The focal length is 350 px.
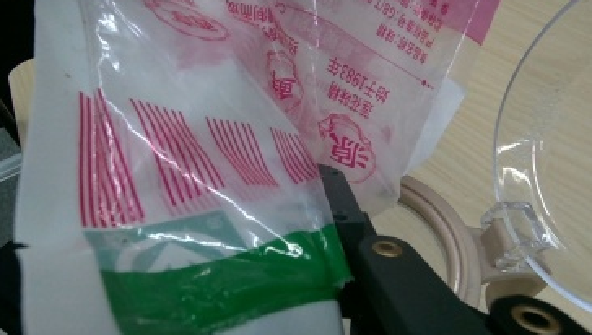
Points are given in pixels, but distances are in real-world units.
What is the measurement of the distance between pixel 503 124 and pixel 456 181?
0.458ft

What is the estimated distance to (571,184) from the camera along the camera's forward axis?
0.24 meters

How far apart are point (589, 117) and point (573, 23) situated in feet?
0.76

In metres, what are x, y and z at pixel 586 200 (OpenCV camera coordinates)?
(0.186, 0.022, 0.236)

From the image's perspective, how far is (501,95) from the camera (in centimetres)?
30.2

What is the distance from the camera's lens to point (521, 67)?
11.2cm

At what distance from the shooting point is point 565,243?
22.0cm

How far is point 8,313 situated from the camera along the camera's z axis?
10.95 inches

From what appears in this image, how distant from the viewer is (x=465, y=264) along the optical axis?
101mm

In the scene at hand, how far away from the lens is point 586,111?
0.28m

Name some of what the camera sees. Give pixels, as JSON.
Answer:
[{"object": "green strip", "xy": [218, 288]}]

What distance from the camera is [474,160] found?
0.26 m

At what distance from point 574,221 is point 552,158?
5.2 centimetres

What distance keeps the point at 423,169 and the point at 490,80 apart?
0.12m

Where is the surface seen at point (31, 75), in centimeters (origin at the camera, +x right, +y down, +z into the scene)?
(-29.8, -10.4, 38.0)
